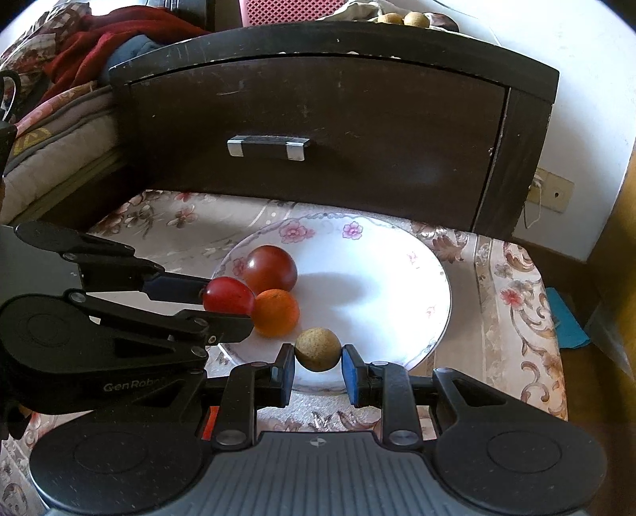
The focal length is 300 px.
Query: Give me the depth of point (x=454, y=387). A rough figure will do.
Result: Maybe 0.08m.
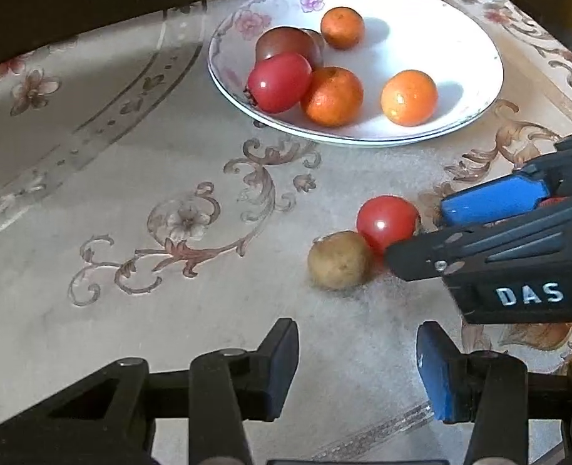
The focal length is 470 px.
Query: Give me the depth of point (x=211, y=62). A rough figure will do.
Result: Maybe 0.26m.
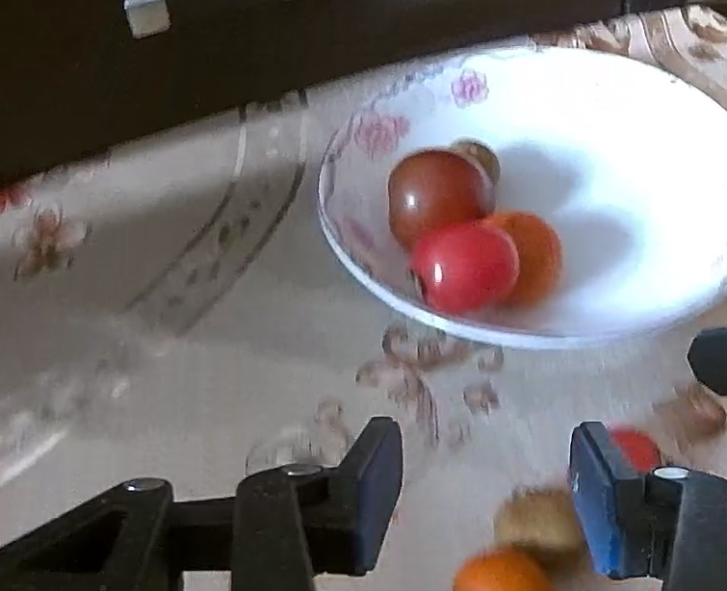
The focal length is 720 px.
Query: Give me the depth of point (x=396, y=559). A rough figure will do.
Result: Maybe 0.21m.
